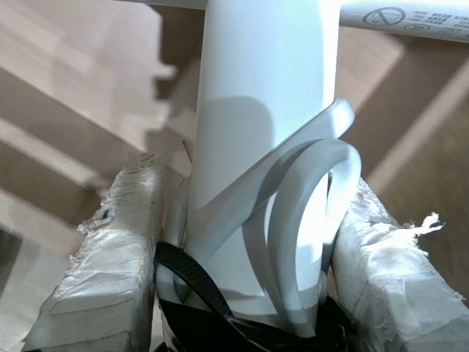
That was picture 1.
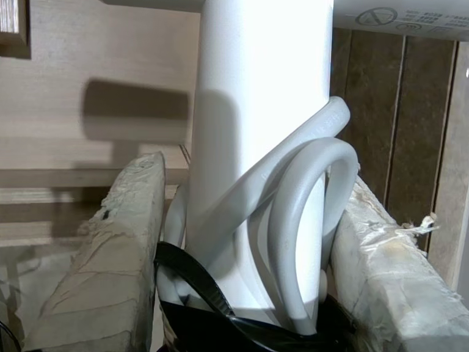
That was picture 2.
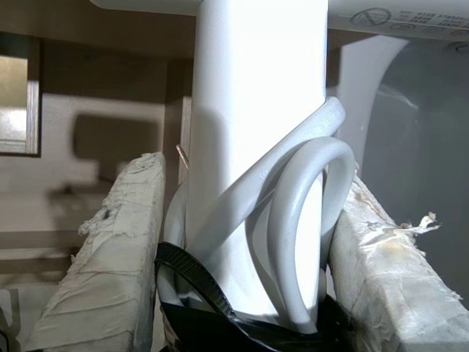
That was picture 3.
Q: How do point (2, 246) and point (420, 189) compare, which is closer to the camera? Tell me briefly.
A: Point (2, 246) is nearer.
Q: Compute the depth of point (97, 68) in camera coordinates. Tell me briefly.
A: 718 millimetres from the camera.
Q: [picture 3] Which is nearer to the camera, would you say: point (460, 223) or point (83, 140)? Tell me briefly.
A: Point (83, 140) is nearer.
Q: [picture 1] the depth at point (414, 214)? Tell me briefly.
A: Looks like 472 millimetres.
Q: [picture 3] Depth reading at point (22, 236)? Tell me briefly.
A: Around 663 millimetres.
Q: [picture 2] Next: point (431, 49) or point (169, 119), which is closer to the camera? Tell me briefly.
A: That would be point (431, 49).
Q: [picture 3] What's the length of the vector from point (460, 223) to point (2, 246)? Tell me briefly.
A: Estimated: 992 millimetres.
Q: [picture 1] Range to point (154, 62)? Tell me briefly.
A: I'd estimate 405 millimetres.
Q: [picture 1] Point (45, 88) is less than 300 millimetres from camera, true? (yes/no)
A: no
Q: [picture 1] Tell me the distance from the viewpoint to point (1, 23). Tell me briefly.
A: Approximately 376 millimetres.
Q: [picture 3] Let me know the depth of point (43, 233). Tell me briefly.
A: 692 millimetres from the camera.
